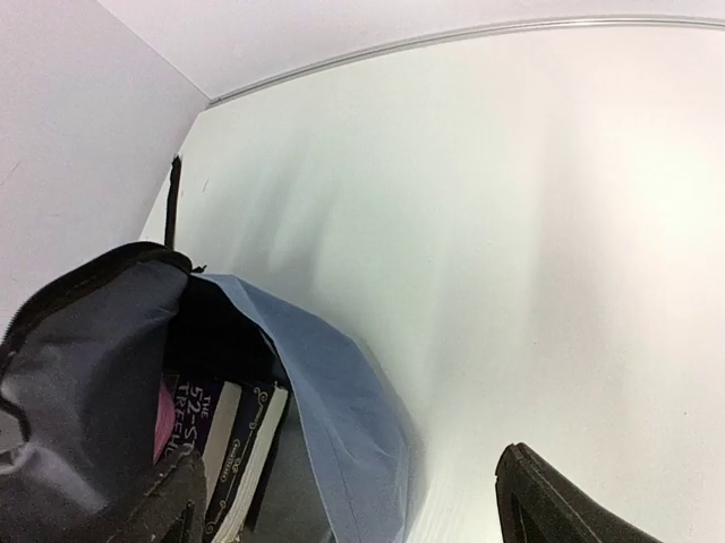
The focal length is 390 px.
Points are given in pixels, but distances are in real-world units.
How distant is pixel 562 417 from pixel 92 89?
78.1 centimetres

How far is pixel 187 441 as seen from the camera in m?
0.279

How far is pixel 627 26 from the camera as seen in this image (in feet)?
0.984

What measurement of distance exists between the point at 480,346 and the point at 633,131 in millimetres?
231

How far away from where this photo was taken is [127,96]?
58.2 cm

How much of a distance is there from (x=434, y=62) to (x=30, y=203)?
62.0 cm

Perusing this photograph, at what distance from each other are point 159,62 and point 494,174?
67.4 centimetres

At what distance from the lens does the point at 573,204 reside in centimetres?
27.3

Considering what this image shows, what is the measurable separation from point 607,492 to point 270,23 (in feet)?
2.226

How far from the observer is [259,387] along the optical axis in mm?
299

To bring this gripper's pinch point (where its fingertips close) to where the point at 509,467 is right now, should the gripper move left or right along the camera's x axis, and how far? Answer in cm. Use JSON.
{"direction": "right", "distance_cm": 3.9}

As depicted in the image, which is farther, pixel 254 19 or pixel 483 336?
pixel 254 19

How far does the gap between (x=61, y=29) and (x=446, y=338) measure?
0.749 m

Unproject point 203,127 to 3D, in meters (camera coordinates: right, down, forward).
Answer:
(-0.277, -0.267, 0.648)

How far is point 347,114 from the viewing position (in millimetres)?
448

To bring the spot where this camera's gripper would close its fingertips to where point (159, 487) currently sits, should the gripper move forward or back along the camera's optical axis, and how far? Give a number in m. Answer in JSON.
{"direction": "back", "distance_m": 0.028}

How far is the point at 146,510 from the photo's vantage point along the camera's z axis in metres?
0.058

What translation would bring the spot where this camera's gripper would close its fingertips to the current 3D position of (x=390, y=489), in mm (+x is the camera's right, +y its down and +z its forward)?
(21, 87, 128)

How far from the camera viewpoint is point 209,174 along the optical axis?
0.561 m

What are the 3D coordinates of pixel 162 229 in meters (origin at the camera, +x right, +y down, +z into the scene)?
(-0.310, -0.070, 0.577)

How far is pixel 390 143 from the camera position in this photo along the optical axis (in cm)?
39.4

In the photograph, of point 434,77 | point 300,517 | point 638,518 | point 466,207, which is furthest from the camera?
point 434,77

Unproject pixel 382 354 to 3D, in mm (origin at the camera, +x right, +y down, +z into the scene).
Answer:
(22, 66, 308)

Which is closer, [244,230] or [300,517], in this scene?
[300,517]

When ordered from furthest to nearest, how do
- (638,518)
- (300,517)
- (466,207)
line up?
(466,207)
(300,517)
(638,518)

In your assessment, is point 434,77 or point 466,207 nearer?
point 466,207

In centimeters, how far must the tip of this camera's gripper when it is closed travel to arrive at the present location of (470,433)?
18.7
